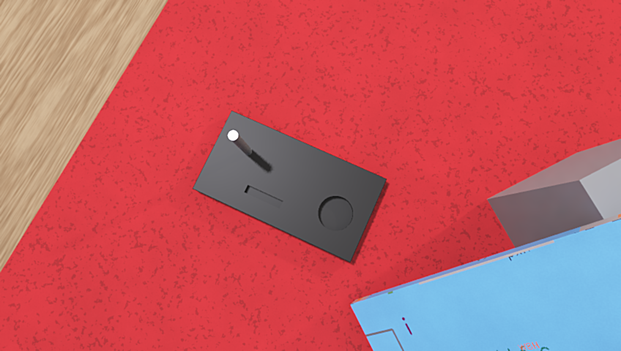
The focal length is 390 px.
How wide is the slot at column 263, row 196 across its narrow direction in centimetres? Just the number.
0.6
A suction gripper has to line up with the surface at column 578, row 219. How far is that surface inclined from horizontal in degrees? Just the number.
90
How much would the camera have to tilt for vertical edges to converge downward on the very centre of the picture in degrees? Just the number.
9
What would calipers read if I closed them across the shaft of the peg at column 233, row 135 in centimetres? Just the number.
0.6
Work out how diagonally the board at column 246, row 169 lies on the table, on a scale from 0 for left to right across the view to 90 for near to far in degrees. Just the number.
25
